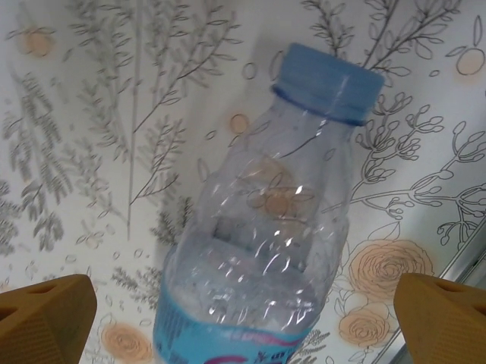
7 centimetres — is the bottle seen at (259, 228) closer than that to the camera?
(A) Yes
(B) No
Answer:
B
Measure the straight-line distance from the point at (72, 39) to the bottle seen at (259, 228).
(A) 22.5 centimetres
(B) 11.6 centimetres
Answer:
B
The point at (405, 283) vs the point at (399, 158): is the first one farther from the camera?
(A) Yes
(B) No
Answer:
B
